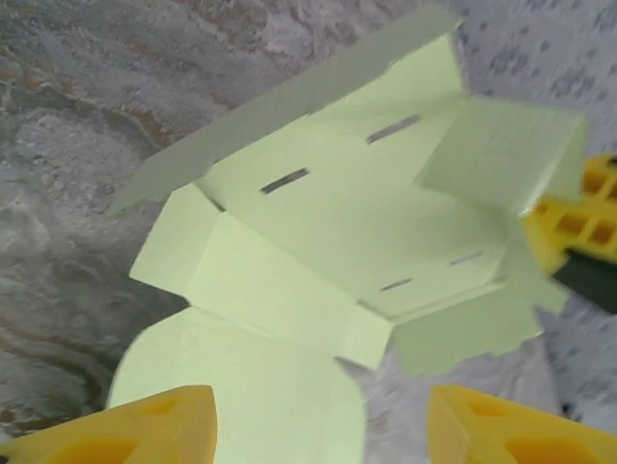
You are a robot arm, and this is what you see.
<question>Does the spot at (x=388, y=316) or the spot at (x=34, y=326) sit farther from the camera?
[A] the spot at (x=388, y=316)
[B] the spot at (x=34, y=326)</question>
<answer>[A] the spot at (x=388, y=316)</answer>
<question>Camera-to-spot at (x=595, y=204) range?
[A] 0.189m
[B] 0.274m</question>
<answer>[A] 0.189m</answer>
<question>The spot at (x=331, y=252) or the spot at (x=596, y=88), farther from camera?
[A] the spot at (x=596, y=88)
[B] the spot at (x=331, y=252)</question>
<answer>[A] the spot at (x=596, y=88)</answer>
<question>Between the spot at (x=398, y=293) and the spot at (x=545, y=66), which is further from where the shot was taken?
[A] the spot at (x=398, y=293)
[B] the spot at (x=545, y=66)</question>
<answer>[B] the spot at (x=545, y=66)</answer>
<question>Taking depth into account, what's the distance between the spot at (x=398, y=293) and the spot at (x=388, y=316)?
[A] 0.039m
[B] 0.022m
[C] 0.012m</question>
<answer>[A] 0.039m</answer>
